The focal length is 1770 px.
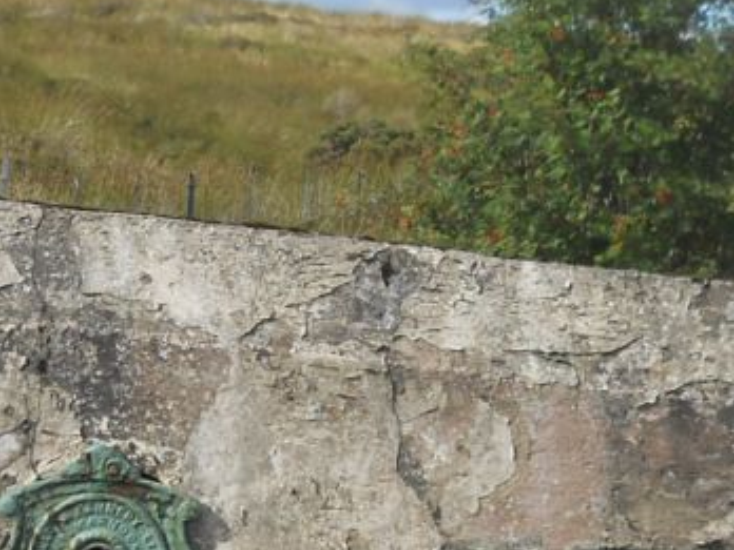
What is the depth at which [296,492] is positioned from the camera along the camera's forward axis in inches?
163

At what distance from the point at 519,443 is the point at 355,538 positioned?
17.4 inches

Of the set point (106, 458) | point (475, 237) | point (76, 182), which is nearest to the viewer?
point (106, 458)

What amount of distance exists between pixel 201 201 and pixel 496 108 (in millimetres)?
2605

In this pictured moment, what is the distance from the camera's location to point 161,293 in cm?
408

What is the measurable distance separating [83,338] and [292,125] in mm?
13035

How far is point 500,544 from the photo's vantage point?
4161mm

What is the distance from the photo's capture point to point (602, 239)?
9.44 m

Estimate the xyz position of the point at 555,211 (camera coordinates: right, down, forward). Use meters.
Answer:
(0.96, -0.32, 9.30)

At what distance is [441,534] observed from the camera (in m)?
4.16

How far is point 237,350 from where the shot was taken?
4.11 meters

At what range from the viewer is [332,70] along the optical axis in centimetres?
2302

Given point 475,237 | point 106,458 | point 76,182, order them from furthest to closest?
point 475,237, point 76,182, point 106,458

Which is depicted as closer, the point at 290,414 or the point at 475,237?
the point at 290,414

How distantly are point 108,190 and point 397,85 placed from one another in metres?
14.4

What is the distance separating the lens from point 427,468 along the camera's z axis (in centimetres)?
415

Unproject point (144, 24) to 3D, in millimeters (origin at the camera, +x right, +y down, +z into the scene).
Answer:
(-3155, -3559, 25129)

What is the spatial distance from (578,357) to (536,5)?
602cm

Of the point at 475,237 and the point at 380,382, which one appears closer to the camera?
the point at 380,382

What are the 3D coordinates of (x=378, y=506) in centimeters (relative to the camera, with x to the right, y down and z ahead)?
(3, 54, 415)

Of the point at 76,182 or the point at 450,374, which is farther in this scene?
the point at 76,182

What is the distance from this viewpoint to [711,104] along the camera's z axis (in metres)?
9.83

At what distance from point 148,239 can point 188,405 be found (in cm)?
40
